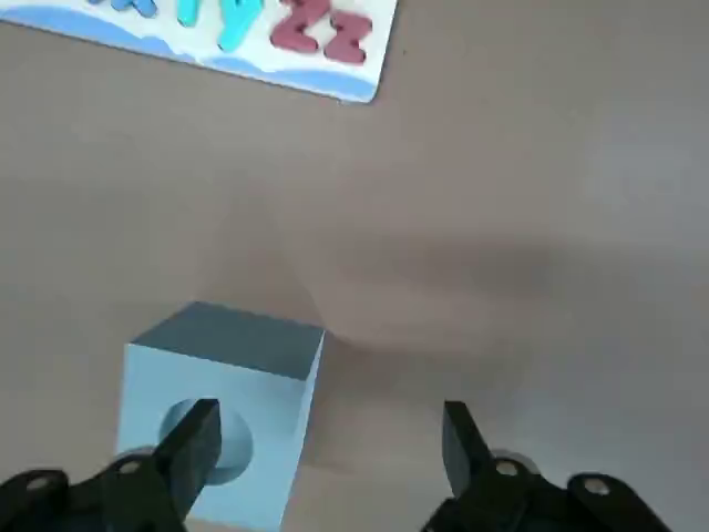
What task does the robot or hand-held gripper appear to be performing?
The gripper appears to be positioned to grasp, or to have just released, a light blue block.
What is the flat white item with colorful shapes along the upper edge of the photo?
A board with colorful letters
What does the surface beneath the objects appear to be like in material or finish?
It appears to be a smooth, slightly glossy surface, although its exact material is unclear.
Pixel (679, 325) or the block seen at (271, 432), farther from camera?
pixel (679, 325)
